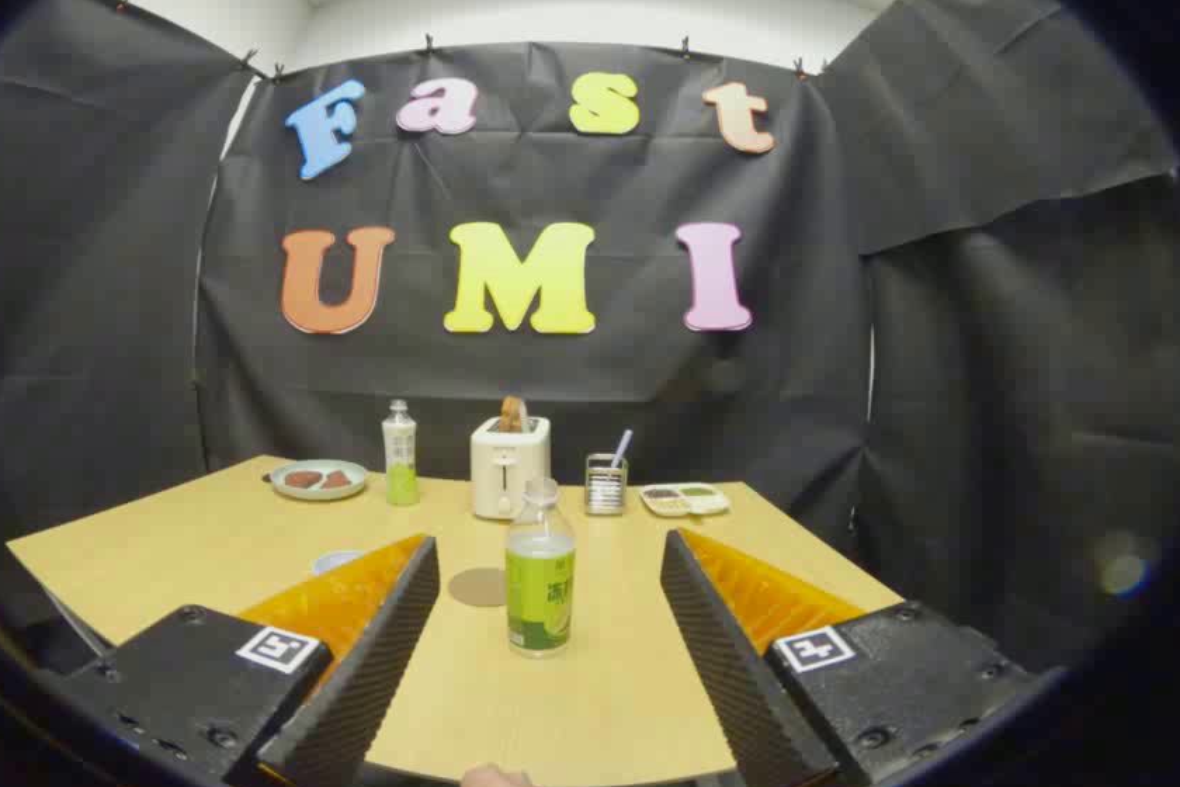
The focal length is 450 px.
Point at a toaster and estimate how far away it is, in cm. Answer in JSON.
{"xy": [509, 467], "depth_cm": 70.0}
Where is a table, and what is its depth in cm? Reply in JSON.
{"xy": [207, 543], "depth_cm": 42.7}
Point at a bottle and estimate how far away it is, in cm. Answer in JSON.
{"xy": [540, 572], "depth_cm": 32.9}
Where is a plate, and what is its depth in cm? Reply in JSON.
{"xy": [318, 479], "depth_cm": 78.9}
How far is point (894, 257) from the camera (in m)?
0.865
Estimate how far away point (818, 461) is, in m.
0.968
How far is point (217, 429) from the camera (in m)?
0.941
